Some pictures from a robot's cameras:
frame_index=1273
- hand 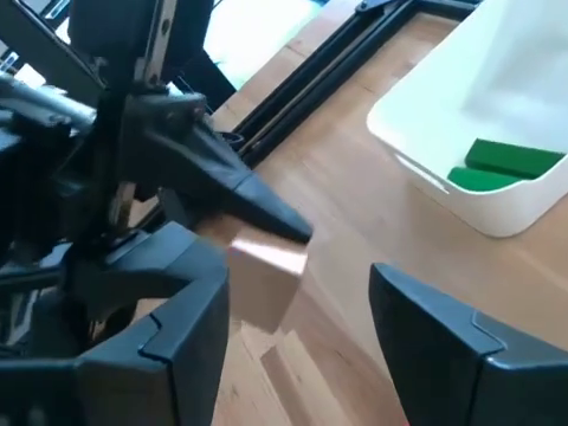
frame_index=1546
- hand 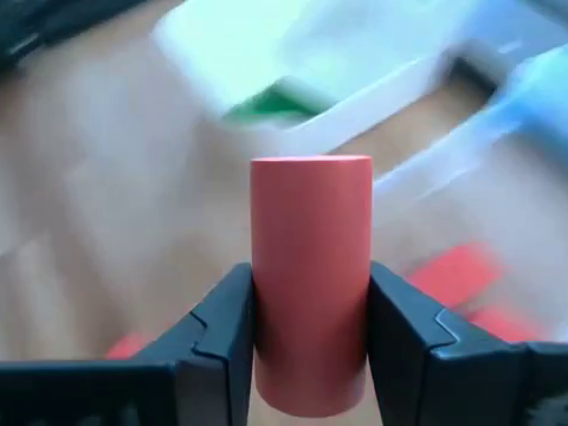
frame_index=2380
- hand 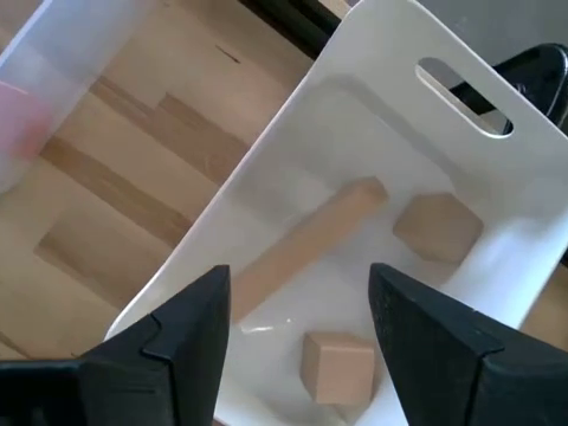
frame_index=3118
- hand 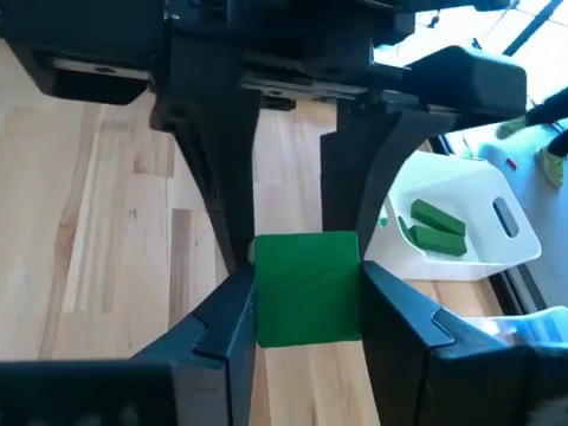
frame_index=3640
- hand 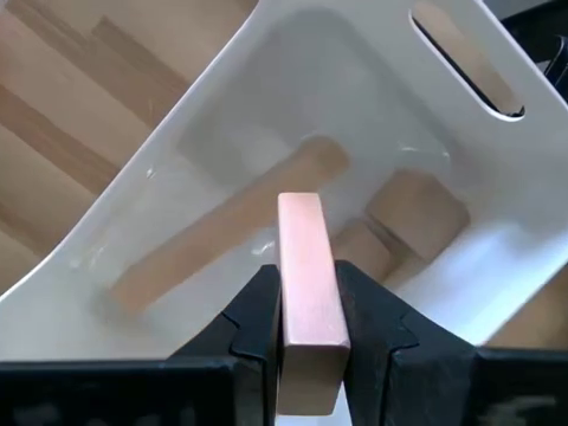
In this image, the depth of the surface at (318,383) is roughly 0.083 meters.
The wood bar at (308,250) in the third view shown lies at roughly 0.220 meters from the camera.
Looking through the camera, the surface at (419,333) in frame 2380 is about 0.078 meters away.
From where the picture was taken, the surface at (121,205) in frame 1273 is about 0.166 meters away.
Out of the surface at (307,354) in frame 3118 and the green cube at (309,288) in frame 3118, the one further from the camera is the surface at (307,354) in frame 3118.
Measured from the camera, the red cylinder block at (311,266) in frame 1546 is 0.082 meters away.
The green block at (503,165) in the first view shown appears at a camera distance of 0.316 meters.
